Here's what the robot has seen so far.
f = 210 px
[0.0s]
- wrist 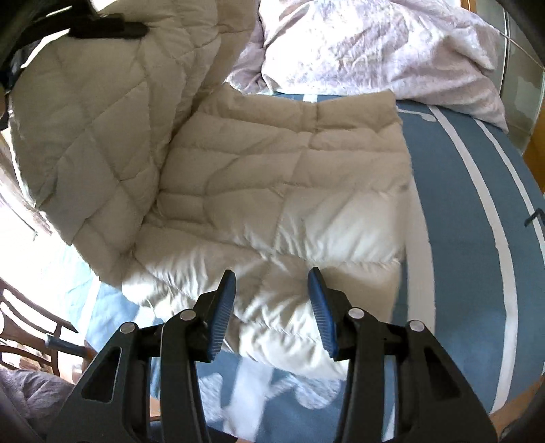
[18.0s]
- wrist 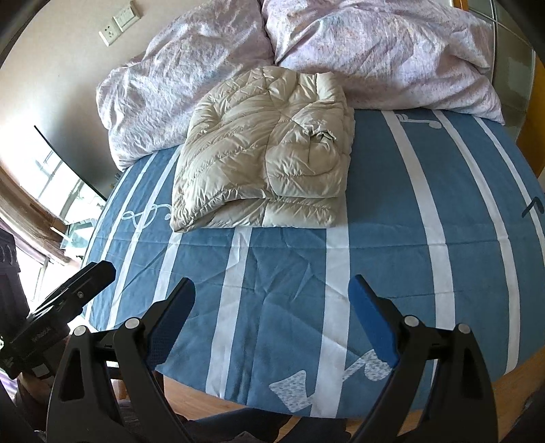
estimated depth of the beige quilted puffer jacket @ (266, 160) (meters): 0.232
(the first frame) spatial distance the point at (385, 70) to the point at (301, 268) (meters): 0.384
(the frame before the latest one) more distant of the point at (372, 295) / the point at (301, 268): point at (301, 268)
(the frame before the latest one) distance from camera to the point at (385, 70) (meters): 0.258
